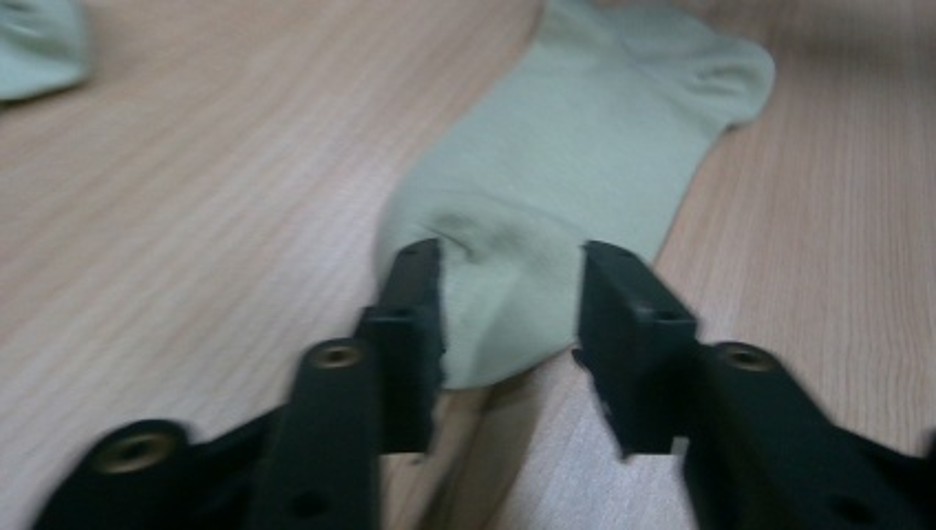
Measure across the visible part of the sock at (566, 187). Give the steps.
True size ≈ 7.7 cm
Endpoints: (471, 110), (652, 256)
Size in the image = sqrt((652 - 471)^2 + (256 - 110)^2) = 233 px
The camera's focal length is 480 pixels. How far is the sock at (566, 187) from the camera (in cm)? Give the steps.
Depth = focal length * true size / size in the image = 480 * 7.7 / 233 = 15.9 cm
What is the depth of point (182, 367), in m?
0.109
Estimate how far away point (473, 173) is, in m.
0.148
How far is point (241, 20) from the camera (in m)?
0.177
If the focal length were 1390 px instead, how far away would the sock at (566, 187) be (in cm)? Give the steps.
Depth = focal length * true size / size in the image = 1390 * 7.7 / 233 = 45.9 cm
